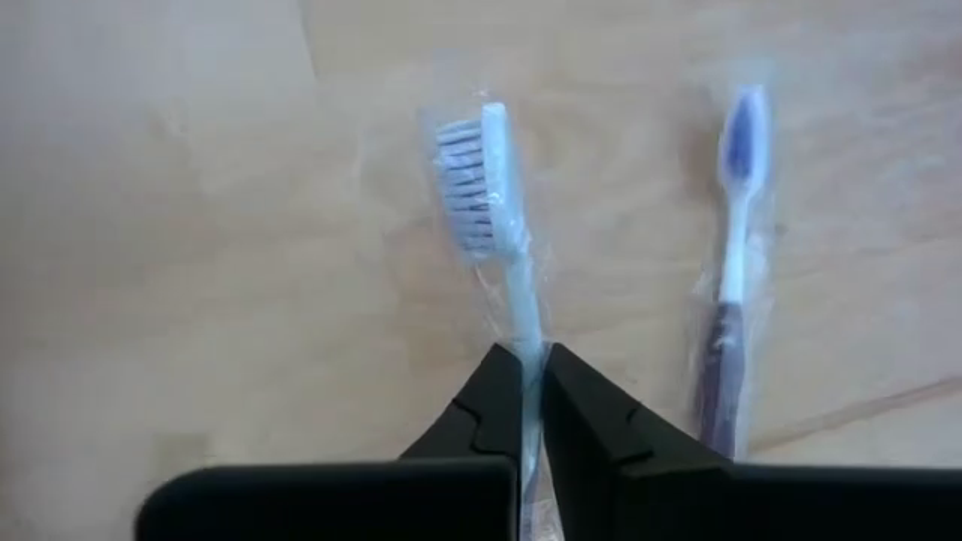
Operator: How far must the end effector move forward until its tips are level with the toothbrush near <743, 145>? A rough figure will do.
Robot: 60 mm
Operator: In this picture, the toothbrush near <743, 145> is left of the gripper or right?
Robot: right
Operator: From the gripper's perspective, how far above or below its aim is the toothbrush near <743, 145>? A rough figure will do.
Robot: up by 42 mm
